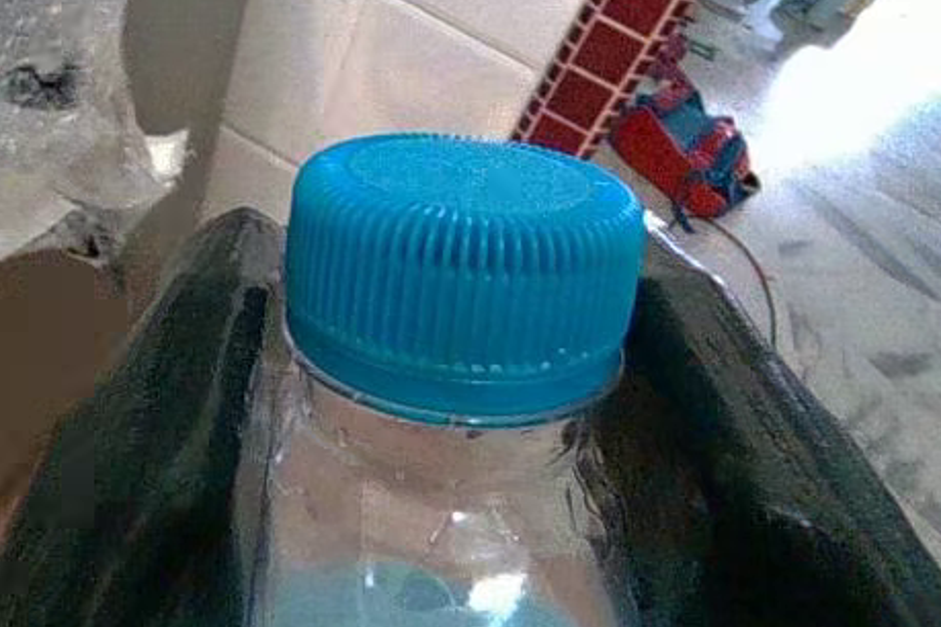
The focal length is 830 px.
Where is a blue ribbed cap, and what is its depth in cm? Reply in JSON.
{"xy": [464, 271], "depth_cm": 6.1}
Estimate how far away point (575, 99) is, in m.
0.69
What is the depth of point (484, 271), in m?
0.06
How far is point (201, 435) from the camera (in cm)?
5.9
